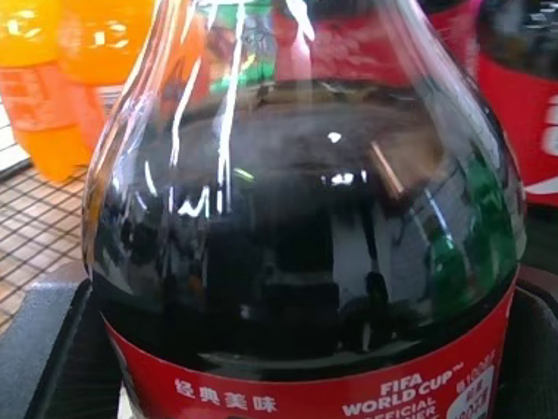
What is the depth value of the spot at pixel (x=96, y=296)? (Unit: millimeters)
The spot at pixel (x=96, y=296) sits about 70 millimeters away.
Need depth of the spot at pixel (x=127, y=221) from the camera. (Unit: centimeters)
Somewhere near 6.4 centimeters.
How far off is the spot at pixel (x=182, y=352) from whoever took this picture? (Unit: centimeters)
Somewhere near 6.0 centimeters.
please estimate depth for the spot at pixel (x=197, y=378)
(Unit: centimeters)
6.1 centimeters from the camera.
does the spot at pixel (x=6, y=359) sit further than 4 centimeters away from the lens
Yes.
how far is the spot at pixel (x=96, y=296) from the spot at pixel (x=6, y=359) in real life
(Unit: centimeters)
Somewhere around 1.2 centimeters.
